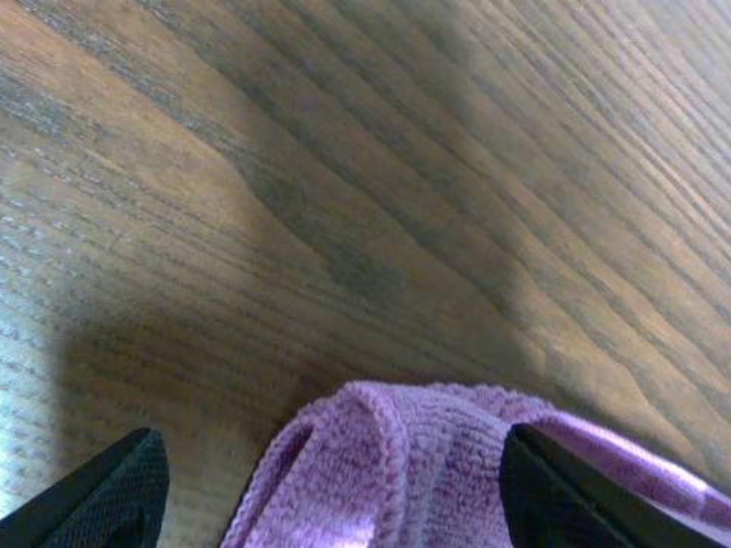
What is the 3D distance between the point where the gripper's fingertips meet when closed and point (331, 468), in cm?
1.7

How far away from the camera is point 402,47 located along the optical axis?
13.0 centimetres

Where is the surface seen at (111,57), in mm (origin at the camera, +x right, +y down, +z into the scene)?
(-53, -45, 98)

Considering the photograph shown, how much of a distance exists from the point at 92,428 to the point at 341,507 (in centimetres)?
5.7

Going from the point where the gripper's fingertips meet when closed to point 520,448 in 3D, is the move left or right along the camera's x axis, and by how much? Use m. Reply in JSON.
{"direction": "right", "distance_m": 0.034}

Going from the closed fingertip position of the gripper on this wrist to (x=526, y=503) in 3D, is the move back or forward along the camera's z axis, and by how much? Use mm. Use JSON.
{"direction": "back", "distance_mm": 26}

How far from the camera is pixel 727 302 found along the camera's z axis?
200mm

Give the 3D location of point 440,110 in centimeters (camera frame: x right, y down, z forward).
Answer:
(2.0, -4.4, 13.6)

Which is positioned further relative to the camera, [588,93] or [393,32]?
[588,93]

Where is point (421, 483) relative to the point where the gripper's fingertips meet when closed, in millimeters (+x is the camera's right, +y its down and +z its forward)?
(21, 11, 12)

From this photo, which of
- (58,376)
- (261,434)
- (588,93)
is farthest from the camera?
(588,93)

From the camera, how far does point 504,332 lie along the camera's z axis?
5.84 inches

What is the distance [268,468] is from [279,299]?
39mm

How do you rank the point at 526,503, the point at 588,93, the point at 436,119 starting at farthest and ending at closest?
the point at 588,93, the point at 436,119, the point at 526,503

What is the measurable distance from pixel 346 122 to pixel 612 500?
9.5 centimetres

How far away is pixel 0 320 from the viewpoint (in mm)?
90

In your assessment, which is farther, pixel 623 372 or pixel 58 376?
pixel 623 372

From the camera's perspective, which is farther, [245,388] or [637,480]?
[637,480]

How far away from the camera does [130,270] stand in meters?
0.101

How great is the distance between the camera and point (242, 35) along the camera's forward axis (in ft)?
0.363

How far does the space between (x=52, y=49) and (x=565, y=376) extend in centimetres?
16.1

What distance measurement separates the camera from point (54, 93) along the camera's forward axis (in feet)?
0.306

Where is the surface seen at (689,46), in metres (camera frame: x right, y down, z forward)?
(0.115, -0.082, 0.186)

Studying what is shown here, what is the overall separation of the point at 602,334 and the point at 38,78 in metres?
0.171

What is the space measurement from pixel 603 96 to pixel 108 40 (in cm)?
14.7

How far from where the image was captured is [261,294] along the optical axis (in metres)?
0.114

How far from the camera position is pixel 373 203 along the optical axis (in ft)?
0.418
